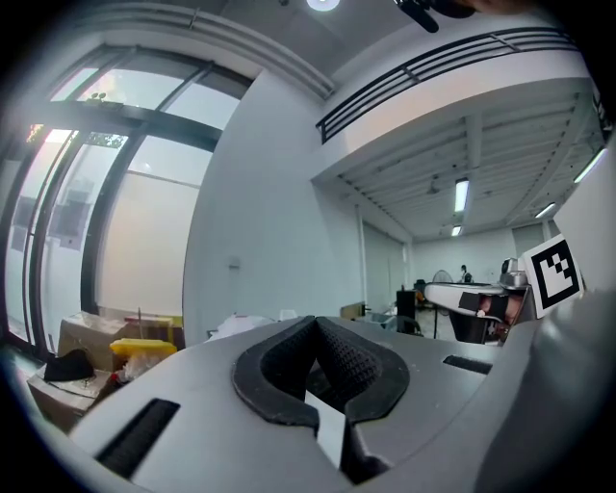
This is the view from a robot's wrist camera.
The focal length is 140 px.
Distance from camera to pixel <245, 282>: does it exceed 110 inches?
Nope
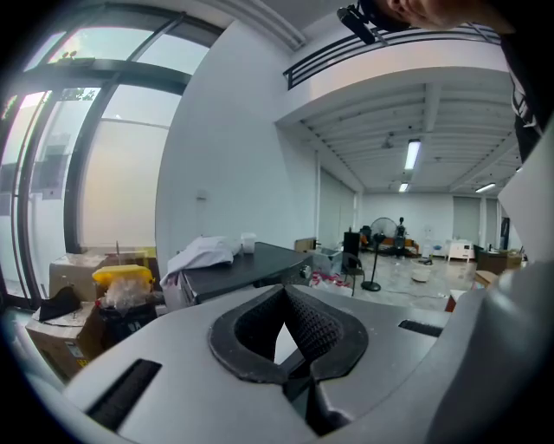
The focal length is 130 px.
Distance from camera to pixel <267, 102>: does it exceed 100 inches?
Nope
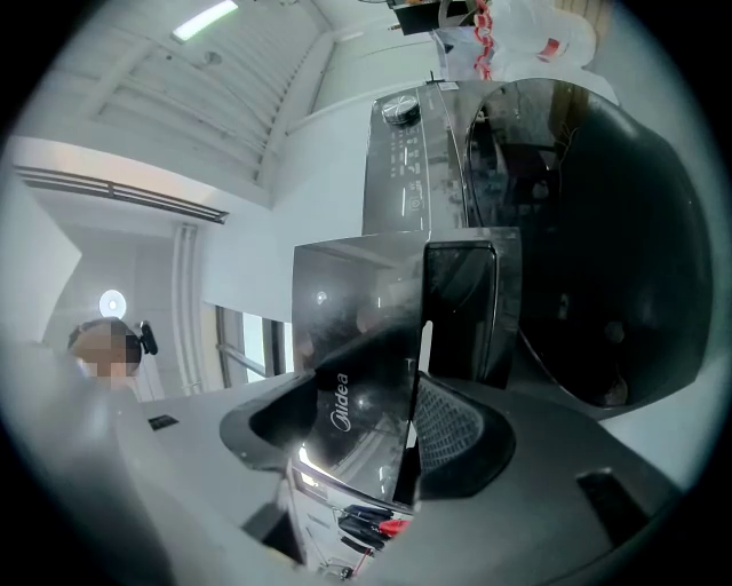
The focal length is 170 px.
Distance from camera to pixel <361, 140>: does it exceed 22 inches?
Yep
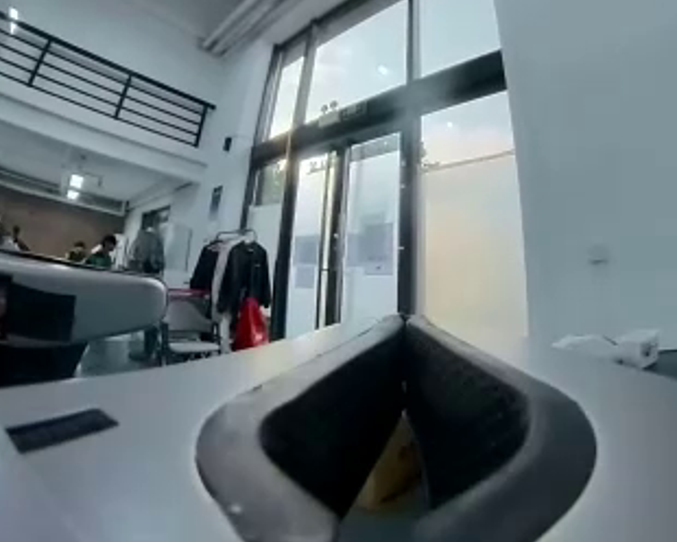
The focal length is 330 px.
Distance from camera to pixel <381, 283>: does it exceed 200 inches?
Nope
